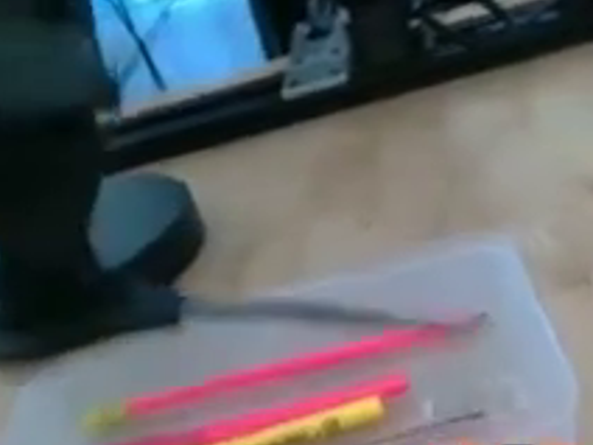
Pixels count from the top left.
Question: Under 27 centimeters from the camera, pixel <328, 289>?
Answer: nope

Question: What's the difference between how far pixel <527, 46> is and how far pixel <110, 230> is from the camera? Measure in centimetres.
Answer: ~10.4 centimeters

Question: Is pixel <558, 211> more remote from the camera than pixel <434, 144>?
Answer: nope

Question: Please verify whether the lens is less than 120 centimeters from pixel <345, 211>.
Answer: yep

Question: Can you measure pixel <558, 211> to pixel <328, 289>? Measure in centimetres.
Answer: ~12.8 centimeters

